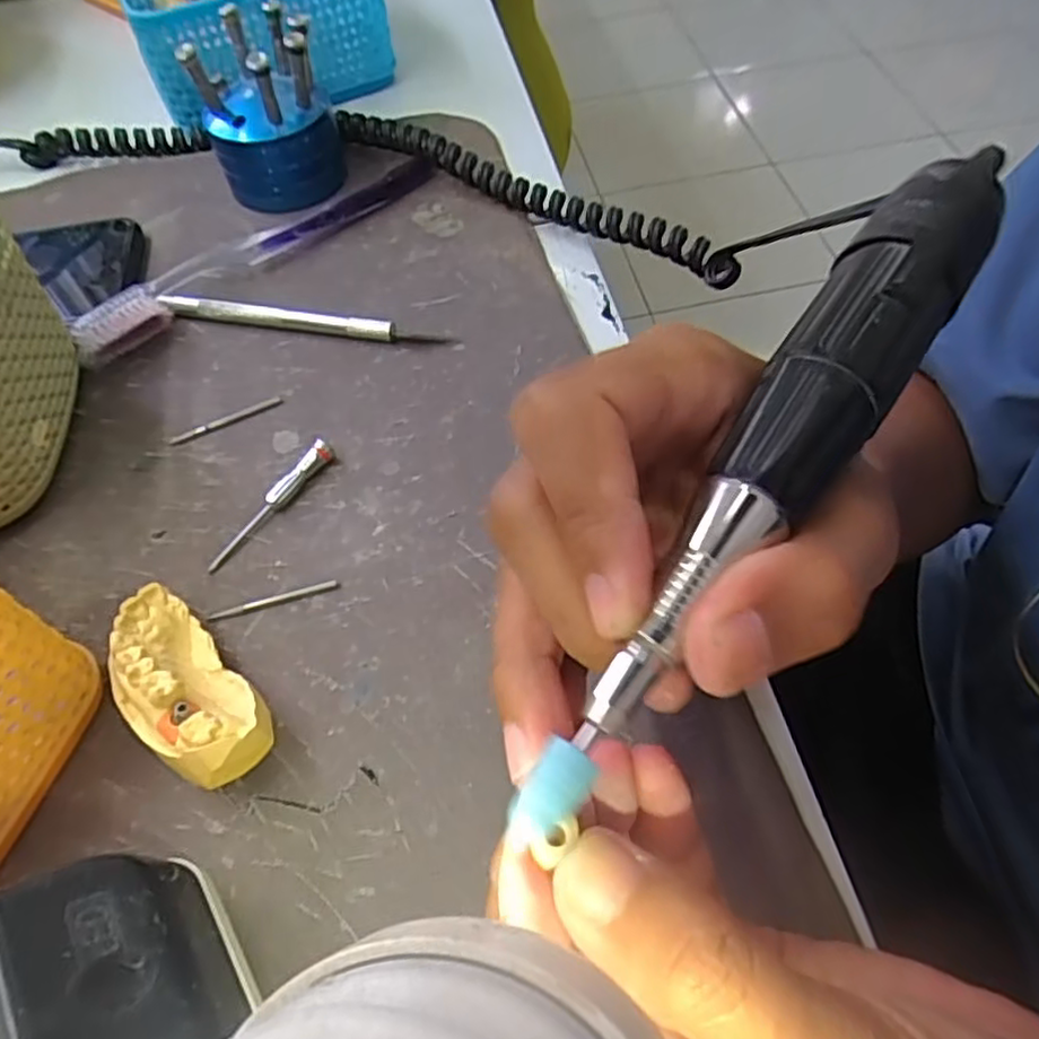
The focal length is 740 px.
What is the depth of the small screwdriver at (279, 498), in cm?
26.0
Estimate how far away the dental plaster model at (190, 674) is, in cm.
21.3
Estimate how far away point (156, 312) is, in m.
0.330
